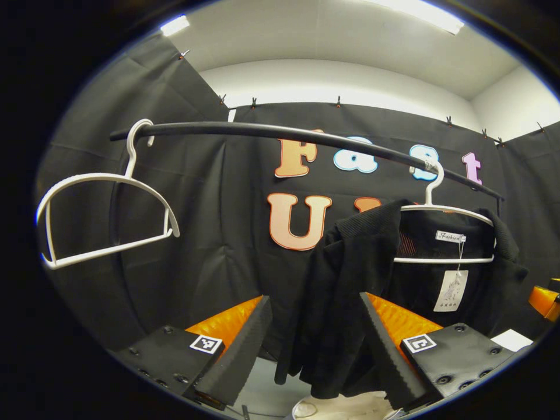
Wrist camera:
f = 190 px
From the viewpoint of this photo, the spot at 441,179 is 20.7 cm away.
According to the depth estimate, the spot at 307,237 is 89.8 cm from the camera.
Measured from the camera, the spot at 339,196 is 87.5 cm away.
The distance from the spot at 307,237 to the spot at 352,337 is 68.9 cm.
